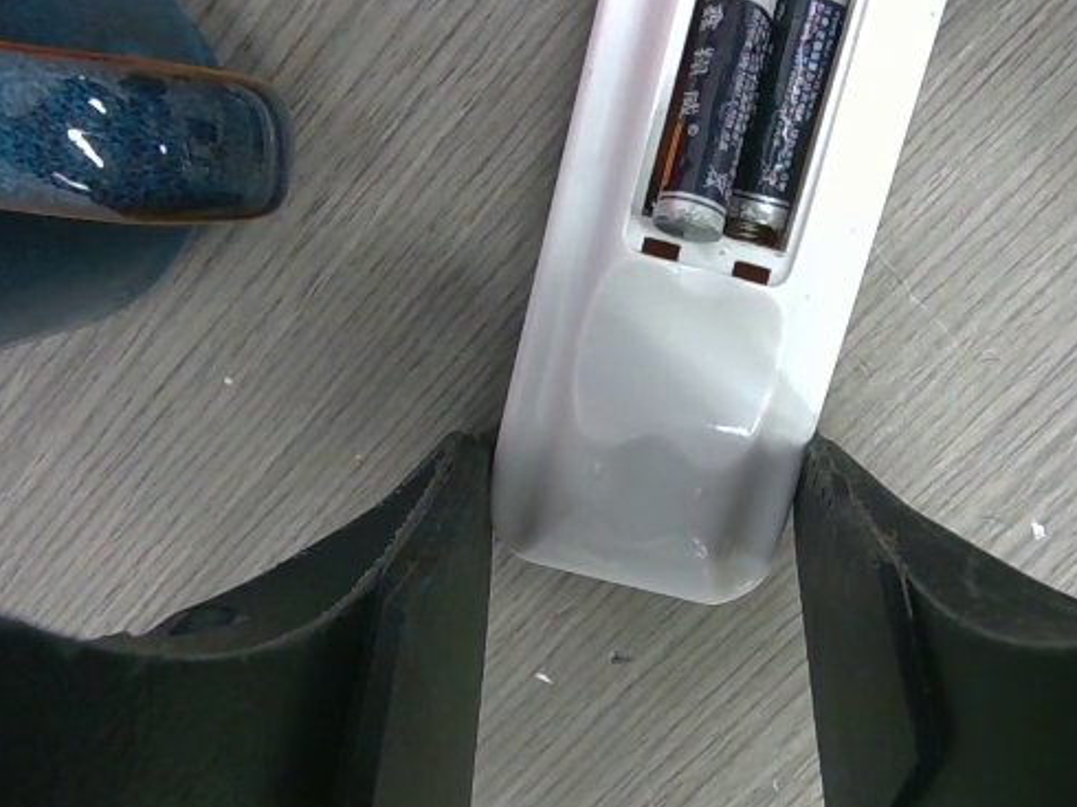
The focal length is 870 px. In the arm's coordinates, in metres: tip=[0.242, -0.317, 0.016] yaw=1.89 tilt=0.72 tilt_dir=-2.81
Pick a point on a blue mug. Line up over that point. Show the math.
Blue mug: pixel (110, 139)
Where the gripper would land: (648, 457)
Gap right in the picture: about -0.045 m
Gap up in the picture: about 0.049 m
Picture right, in the arm's axes = (cos(yaw), sin(yaw)) = (cos(1.89), sin(1.89)) = (-0.314, 0.949)
Picture up, in the arm's axes = (-sin(yaw), cos(yaw)) = (-0.949, -0.314)
Move = gap right * picture right + gap up * picture up = -0.045 * (-0.314, 0.949) + 0.049 * (-0.949, -0.314) = (-0.032, -0.058) m
New position = tip + move = (0.242, -0.317) + (-0.032, -0.058) = (0.210, -0.375) m
Distance to move = sqrt((-0.032)^2 + (-0.058)^2) = 0.066 m
Lined up already (within 0.02 m)? 0.066 >= 0.02, so no
